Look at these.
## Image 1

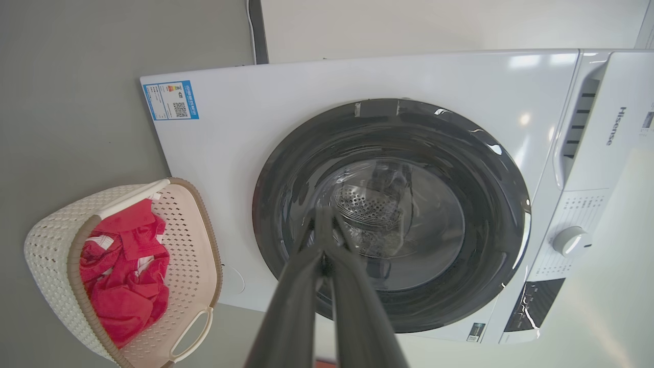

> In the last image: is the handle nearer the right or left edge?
left
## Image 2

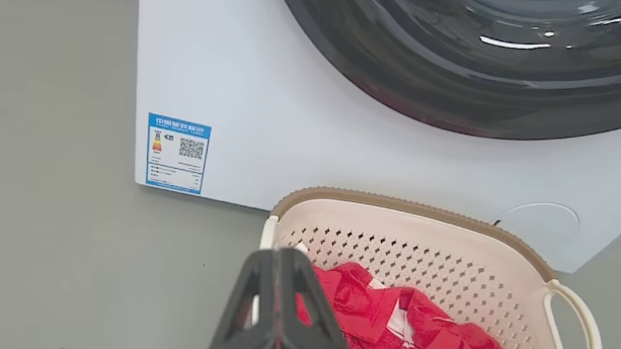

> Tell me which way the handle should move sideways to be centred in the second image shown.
left
